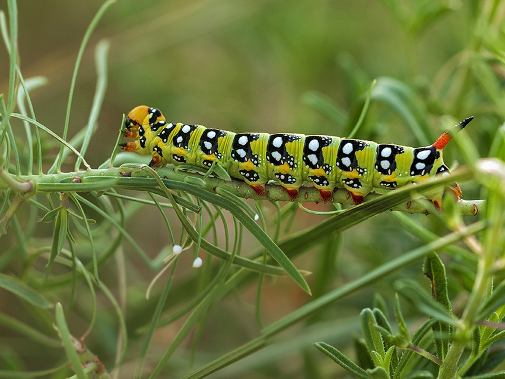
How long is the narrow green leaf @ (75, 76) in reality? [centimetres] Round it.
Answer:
4
